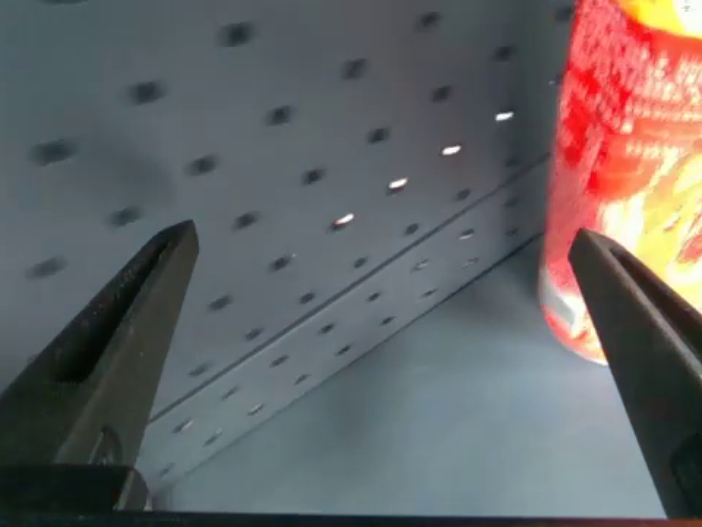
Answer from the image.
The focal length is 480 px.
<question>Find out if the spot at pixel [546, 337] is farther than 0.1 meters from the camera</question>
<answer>yes</answer>
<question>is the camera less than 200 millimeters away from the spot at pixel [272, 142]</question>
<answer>yes</answer>
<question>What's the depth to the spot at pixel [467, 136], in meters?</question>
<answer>about 0.173 meters</answer>
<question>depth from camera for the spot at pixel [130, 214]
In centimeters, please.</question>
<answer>about 12.7 centimeters</answer>
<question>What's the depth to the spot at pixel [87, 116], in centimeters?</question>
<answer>about 10.6 centimeters</answer>
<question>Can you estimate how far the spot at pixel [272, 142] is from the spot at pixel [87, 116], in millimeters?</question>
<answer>about 47 millimeters</answer>
